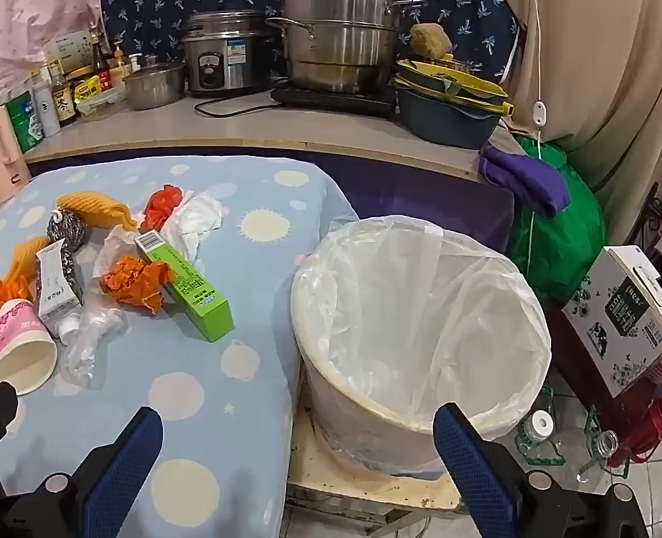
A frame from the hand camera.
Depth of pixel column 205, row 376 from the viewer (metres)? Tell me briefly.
Pixel column 205, row 376 is at a depth of 0.267 m.
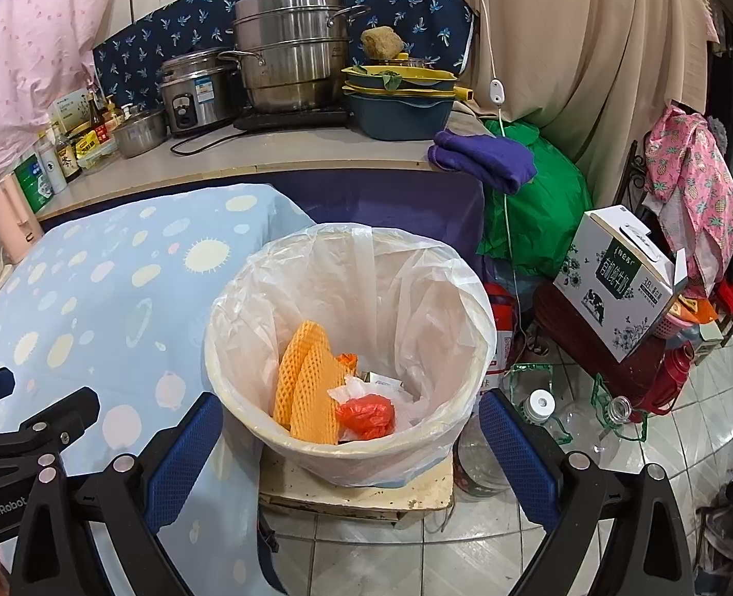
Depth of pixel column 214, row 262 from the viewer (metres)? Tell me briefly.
Pixel column 214, row 262 is at a depth of 0.375 m.
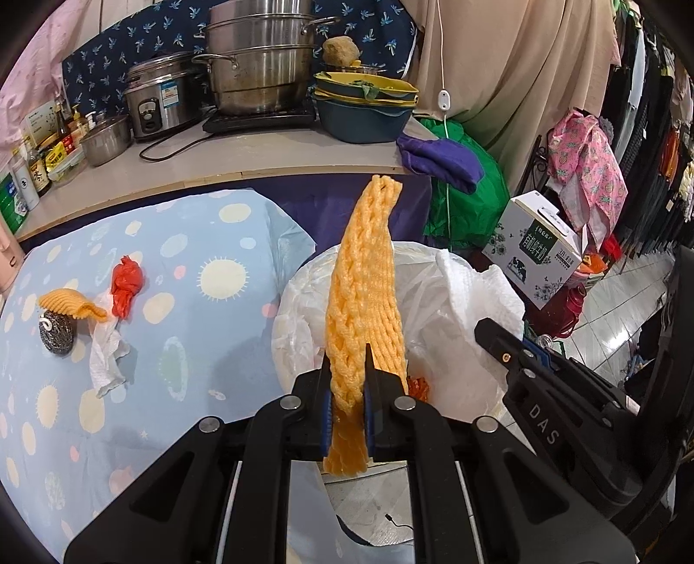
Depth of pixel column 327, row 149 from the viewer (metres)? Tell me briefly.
Pixel column 327, row 149 is at a depth of 0.506 m.
